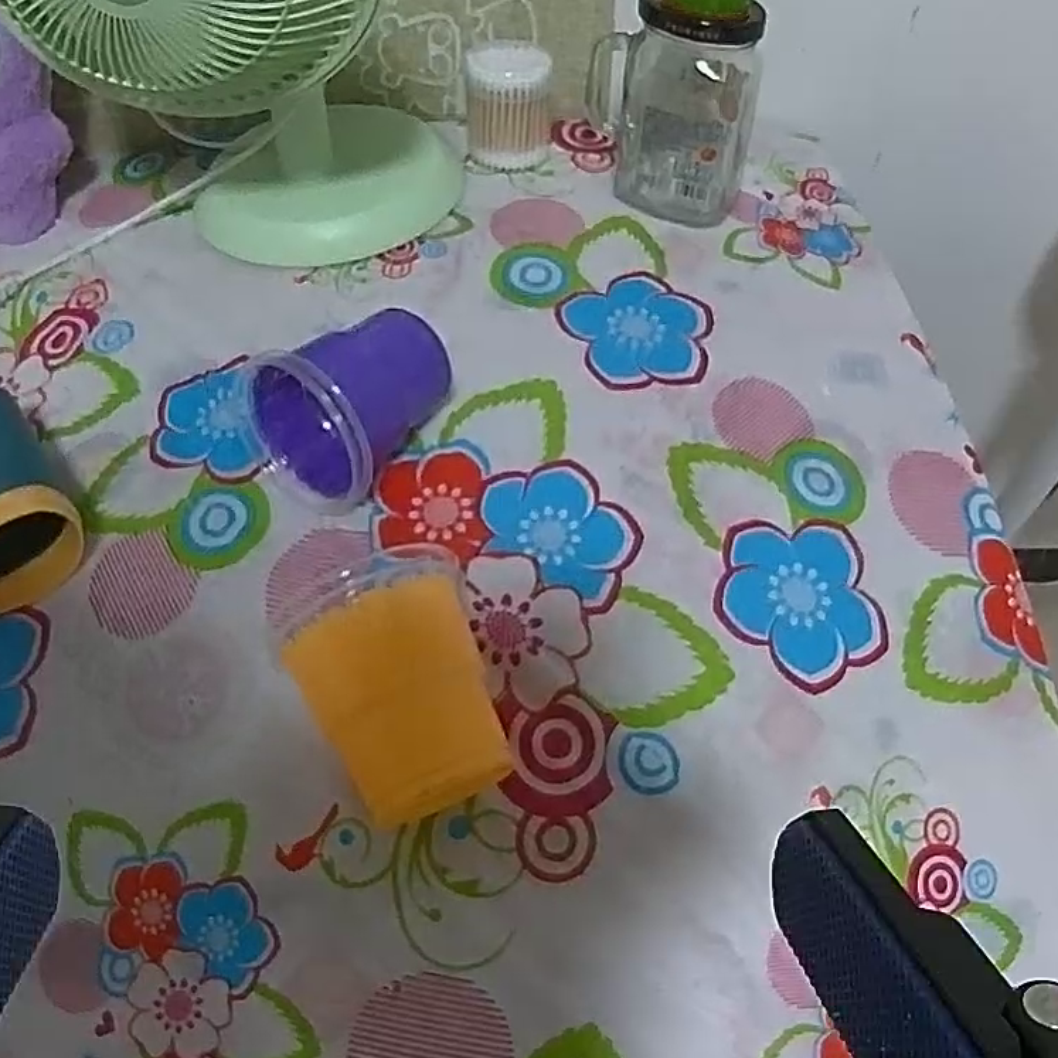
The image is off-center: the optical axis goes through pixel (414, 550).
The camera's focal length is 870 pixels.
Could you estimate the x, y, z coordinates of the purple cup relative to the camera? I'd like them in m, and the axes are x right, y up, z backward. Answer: (-0.027, 0.066, -0.340)
